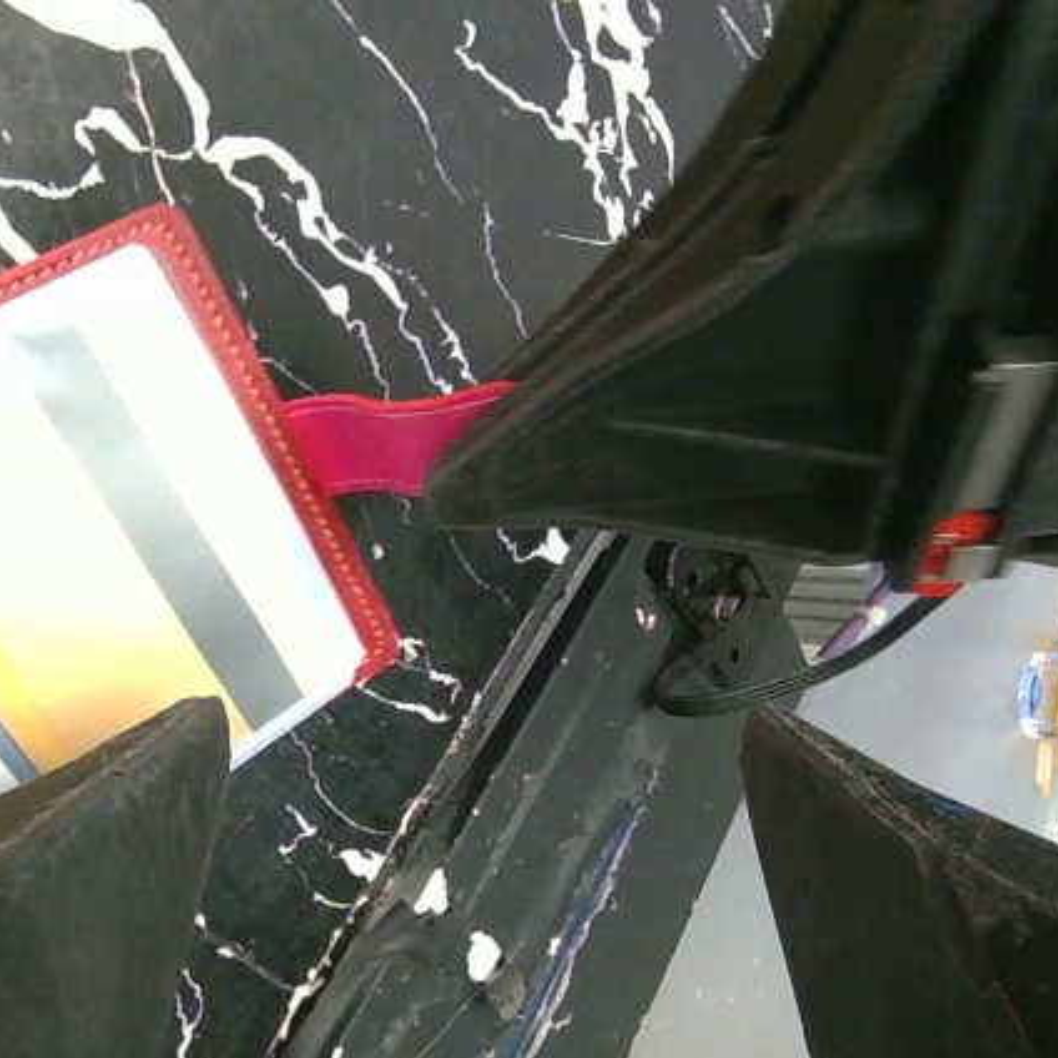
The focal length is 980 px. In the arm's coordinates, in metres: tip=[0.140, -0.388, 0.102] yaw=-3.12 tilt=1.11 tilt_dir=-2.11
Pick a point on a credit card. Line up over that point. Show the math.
Credit card: at (41, 560)
Going straight down, the gripper lands at: (238, 692)
Gap right in the image ≈ -0.036 m
Gap up in the image ≈ 0.025 m
Image right, in the arm's axes = (cos(yaw), sin(yaw)) = (cos(-3.12), sin(-3.12)) = (-1.000, -0.022)
Image up, in the arm's axes = (-sin(yaw), cos(yaw)) = (0.022, -1.000)
Move = gap right × image right + gap up × image up = -0.036 × (-1.000, -0.022) + 0.025 × (0.022, -1.000) = (0.037, -0.024) m
New position = tip + move = (0.140, -0.388) + (0.037, -0.024) = (0.177, -0.412) m
Distance to move = √(0.037² + (-0.024)²) = 0.044 m
Lined up before the move (within 0.02 m)? 0.044 ≥ 0.02, so no
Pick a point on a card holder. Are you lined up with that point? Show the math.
Card holder: at (243, 353)
Going straight down, the gripper lands at: (238, 692)
Gap right in the image ≈ -0.004 m
Gap up in the image ≈ 0.065 m
Image right, in the arm's axes = (cos(yaw), sin(yaw)) = (cos(-3.12), sin(-3.12)) = (-1.000, -0.022)
Image up, in the arm's axes = (-sin(yaw), cos(yaw)) = (0.022, -1.000)
Move = gap right × image right + gap up × image up = -0.004 × (-1.000, -0.022) + 0.065 × (0.022, -1.000) = (0.005, -0.065) m
New position = tip + move = (0.140, -0.388) + (0.005, -0.065) = (0.145, -0.453) m
Distance to move = √(0.005² + (-0.065)²) = 0.065 m
Lined up (within 0.02 m)? 0.065 ≥ 0.02, so no
